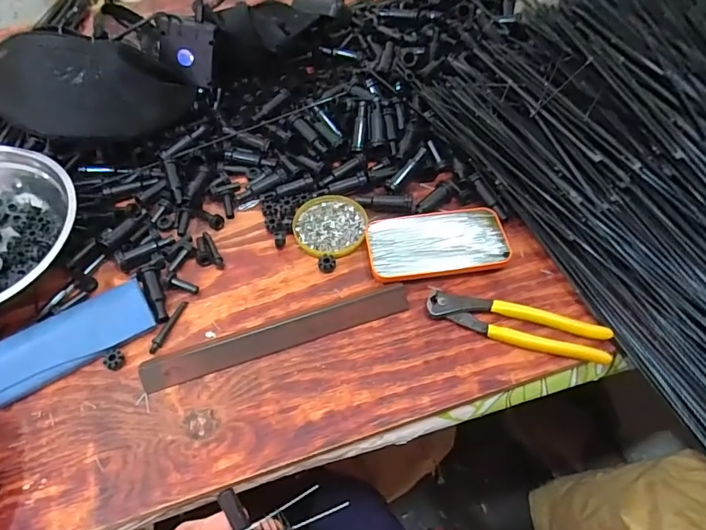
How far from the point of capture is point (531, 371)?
44.9cm

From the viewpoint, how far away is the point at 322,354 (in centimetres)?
45.9

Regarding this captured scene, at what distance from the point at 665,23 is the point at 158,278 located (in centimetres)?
64.2

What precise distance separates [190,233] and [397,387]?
0.297 meters

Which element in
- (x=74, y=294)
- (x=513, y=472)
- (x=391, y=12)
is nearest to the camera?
(x=74, y=294)

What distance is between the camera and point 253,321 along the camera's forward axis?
48.4cm

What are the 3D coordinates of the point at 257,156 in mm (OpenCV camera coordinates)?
(-124, -139, 604)

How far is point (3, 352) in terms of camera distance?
1.426 ft

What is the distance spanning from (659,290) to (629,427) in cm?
73.6

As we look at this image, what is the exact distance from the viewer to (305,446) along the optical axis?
1.346 feet

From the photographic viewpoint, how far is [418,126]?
0.609 m

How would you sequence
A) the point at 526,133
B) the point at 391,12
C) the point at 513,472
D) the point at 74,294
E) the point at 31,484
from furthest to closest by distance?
the point at 513,472 → the point at 391,12 → the point at 526,133 → the point at 74,294 → the point at 31,484

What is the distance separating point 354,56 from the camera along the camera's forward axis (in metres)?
0.725

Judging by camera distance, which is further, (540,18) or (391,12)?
(391,12)

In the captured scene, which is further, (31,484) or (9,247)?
(9,247)

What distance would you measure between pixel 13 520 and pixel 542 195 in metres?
0.591

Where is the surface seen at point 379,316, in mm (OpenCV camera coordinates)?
(26, 52, 484)

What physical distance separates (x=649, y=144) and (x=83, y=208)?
0.646m

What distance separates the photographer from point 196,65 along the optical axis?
63.9 cm

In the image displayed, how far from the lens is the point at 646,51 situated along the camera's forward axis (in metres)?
0.560

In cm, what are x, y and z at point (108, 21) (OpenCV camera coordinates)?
(-32.9, -32.7, 61.9)

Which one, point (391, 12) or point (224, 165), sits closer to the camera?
point (224, 165)

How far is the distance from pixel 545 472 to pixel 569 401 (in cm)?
16.8
